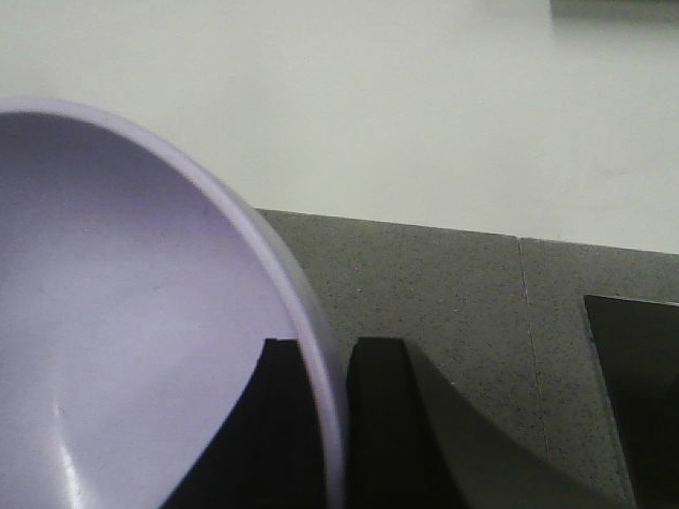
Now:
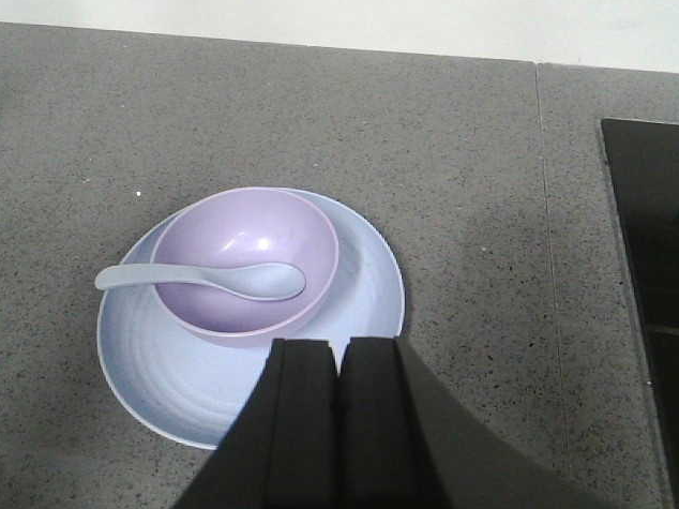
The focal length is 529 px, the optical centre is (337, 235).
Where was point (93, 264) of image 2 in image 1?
hidden
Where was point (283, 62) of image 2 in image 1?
[283, 228]
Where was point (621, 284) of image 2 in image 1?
[618, 473]
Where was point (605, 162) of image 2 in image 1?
[591, 339]
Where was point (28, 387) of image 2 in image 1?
out of view
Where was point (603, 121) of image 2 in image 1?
[586, 297]
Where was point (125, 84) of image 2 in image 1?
hidden
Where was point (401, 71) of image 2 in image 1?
[393, 240]
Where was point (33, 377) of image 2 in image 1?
out of view
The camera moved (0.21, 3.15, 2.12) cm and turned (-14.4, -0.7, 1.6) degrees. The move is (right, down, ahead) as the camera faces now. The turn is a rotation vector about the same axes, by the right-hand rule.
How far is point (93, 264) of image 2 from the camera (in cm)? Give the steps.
Same point in image 1: hidden, so can't triangulate
Depth by eye ≈ 45.1 cm
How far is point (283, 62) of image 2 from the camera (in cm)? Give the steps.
Same point in image 1: (283, 228)
Lens distortion: small
With the camera's turn undone = (283, 228) rotated by (14.4, 0.7, -1.6) degrees = (286, 93)
Shift in y = 93 - 62 = 31 px
Pixels from centre = 93 - 235 = -142 px
Depth = (focal length * move down - pixels from centre * move ahead) / shift = (529 * 3.15 - (-142) * 2.12) / 31 = (1666.35 - (-301.04)) / 31 = 1967.39 / 31 = 63.5 cm
